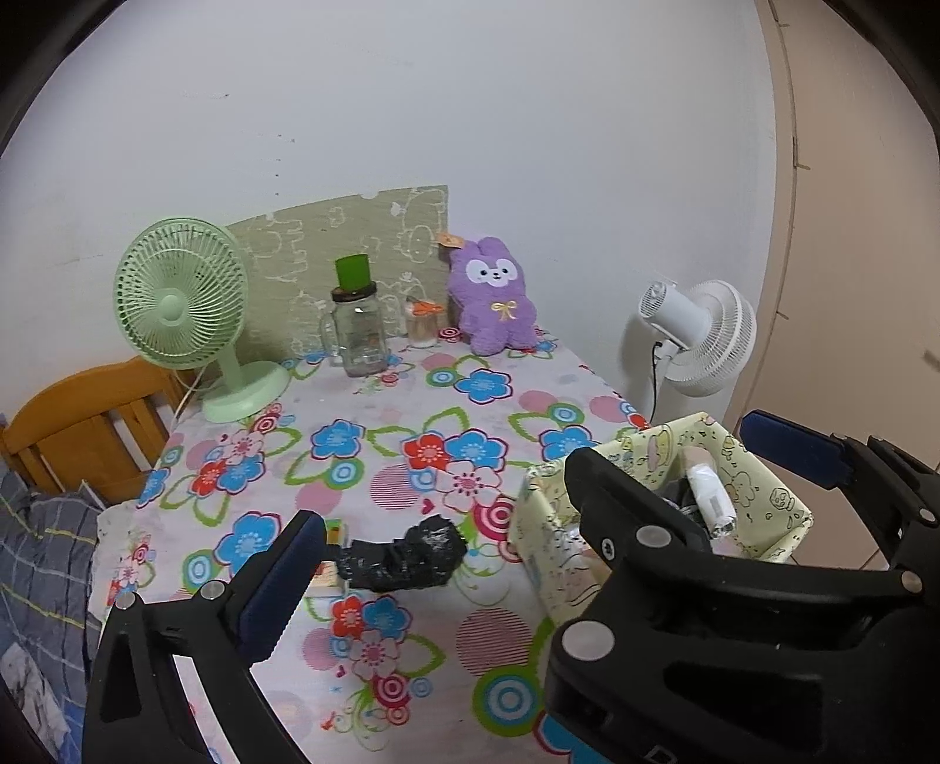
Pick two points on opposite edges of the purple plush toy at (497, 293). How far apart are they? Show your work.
Actual span ~ 12.0 cm
Endpoints: (459, 305), (525, 286)
Apparent span = sqrt((525 - 459)**2 + (305 - 286)**2) = 69 px
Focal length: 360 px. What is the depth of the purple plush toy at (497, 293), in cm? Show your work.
Distance from the camera = focal length * actual span / apparent span = 360 * 12.0 / 69 = 62.6 cm
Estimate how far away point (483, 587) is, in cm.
27.2
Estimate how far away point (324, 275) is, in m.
0.58
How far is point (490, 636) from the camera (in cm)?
23.7
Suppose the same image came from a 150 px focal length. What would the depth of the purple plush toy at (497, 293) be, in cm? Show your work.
Distance from the camera = focal length * actual span / apparent span = 150 * 12.0 / 69 = 26.1 cm
